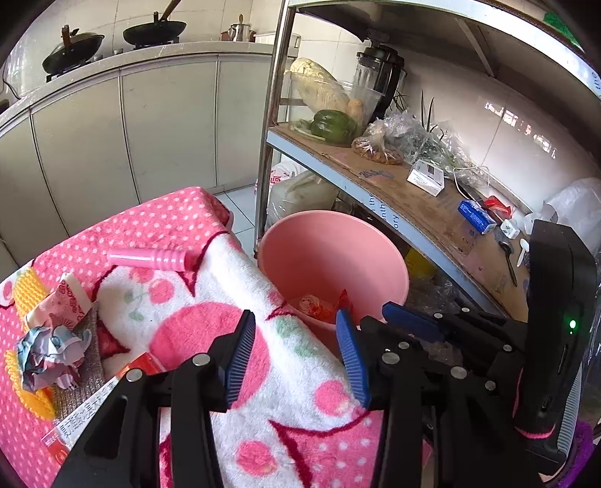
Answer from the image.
Check the photo: how much farther is the bench @ <177, 218> than the pink towel @ <299, 386>? (Unit: cm) Leave out the unit.
Answer: 11.9
Check the photo: how much farther is the pink tube @ <150, 259> than the spot at <145, 324>? (Unit: cm) Leave out the unit.
Answer: 3.3
Check the photo: how much farther is the spot at <110, 202> than the spot at <120, 341>? (Unit: cm) Leave out the unit.
Answer: 59.7
Check the photo: how much farther is the spot at <311, 208> than the spot at <329, 388>? (Unit: cm) Leave out the unit.
Answer: 47.6
